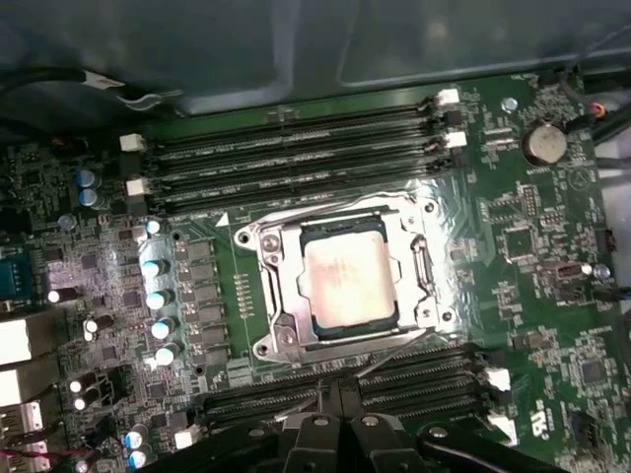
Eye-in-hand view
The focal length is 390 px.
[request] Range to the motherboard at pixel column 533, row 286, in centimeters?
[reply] 20.3 centimeters
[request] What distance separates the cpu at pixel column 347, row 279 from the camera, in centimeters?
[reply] 18.7 centimeters
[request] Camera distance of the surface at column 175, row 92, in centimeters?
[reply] 17.2 centimeters
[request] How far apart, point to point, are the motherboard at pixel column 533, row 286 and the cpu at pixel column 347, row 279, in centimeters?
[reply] 10.0 centimeters
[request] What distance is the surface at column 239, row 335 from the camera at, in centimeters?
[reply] 19.1 centimeters
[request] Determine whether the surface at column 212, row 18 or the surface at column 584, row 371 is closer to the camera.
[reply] The surface at column 212, row 18
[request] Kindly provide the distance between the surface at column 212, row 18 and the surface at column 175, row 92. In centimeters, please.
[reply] 5.8 centimeters
